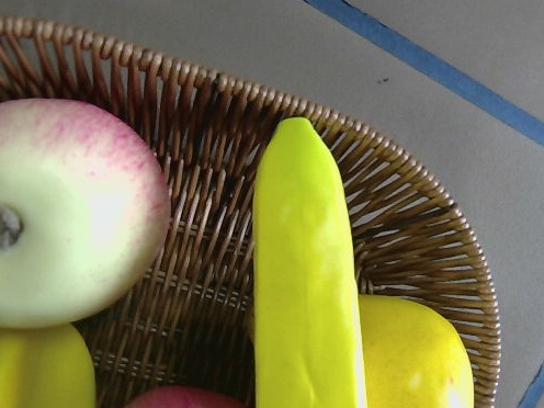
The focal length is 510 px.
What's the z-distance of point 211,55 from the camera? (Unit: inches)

The camera is 9.0in from point 211,55.

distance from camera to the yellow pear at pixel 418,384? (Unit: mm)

Looks like 181mm.

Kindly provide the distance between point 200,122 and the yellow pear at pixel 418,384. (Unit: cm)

Roughly 13.1cm.

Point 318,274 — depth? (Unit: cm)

About 15.4cm.

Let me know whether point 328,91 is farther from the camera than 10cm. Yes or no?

Yes

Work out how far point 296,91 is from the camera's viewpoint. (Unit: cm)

Estimated at 23.6cm.

